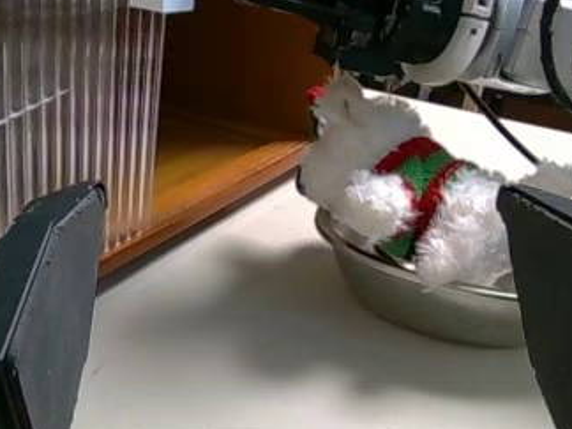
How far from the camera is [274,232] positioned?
40.7cm

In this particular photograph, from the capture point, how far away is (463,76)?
1.109 feet

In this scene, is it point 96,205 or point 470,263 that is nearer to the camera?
point 96,205

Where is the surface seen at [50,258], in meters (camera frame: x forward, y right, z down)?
(0.081, -0.028, 0.005)

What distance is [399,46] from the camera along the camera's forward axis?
322mm

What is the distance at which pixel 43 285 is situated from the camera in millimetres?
79

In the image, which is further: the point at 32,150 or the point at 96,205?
the point at 32,150

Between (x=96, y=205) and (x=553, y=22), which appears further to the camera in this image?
(x=553, y=22)

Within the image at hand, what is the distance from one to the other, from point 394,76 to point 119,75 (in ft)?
0.426

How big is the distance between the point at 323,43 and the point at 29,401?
11.15 inches

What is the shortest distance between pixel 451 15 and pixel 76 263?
0.867 ft

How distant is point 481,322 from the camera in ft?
1.007

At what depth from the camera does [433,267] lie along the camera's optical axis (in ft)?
0.965

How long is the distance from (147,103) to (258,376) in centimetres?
13.5

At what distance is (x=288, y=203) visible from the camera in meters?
0.453

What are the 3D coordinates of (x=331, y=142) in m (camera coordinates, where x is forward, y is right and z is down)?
(0.332, 0.021, -0.035)

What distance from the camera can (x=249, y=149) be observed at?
1.633ft

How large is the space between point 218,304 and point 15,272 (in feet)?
0.814

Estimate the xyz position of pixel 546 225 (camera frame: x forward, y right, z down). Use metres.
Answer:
(0.096, 0.035, 0.001)

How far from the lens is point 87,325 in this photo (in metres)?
0.098

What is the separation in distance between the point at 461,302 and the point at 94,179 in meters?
0.168
